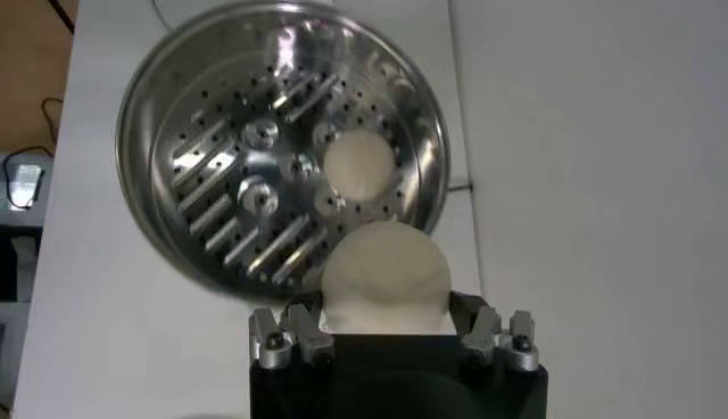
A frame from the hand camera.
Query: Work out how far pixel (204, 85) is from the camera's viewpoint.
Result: approx. 39.7cm
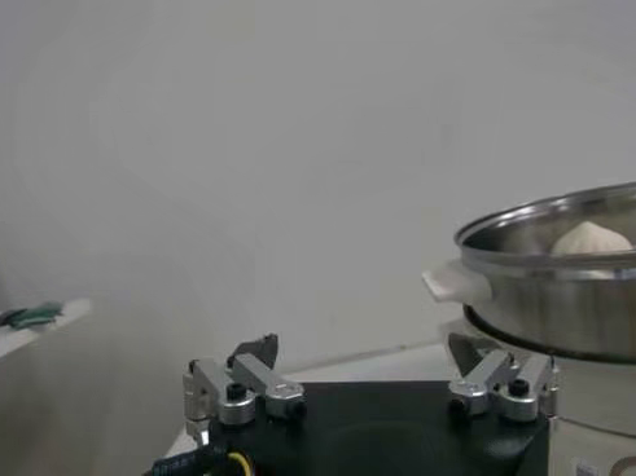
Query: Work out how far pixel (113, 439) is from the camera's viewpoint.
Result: approx. 79.2cm
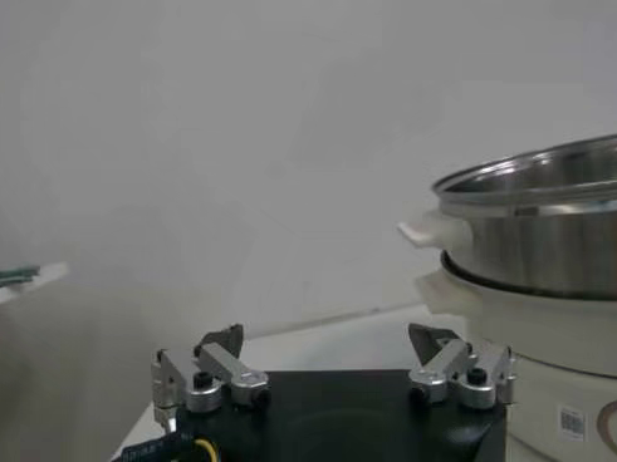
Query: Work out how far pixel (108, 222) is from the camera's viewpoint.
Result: approx. 69.4cm
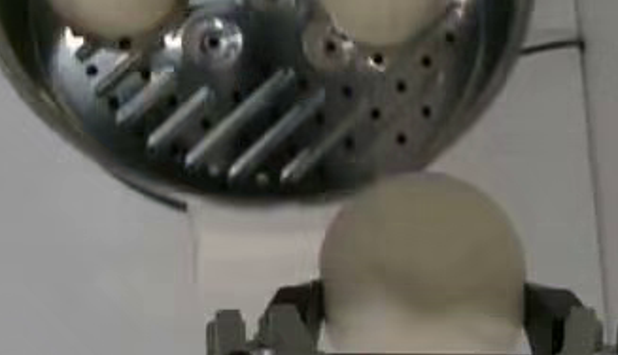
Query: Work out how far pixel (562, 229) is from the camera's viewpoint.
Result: approx. 52.5cm
